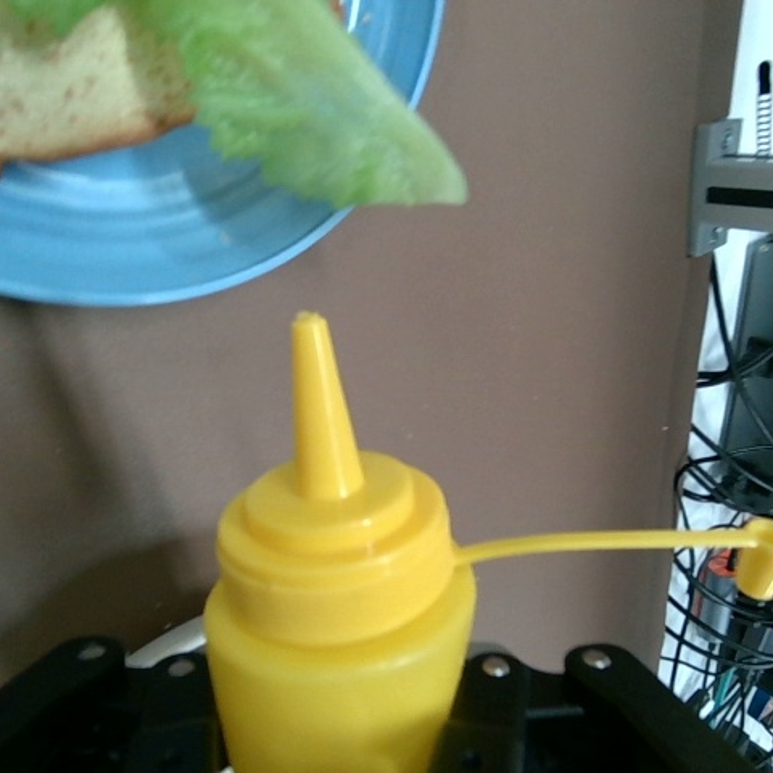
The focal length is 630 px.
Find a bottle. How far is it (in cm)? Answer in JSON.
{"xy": [342, 599], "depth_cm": 9.1}
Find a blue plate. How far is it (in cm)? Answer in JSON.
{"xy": [148, 224], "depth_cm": 17.6}
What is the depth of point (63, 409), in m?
0.184
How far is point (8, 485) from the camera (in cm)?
18.0
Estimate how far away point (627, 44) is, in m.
0.308
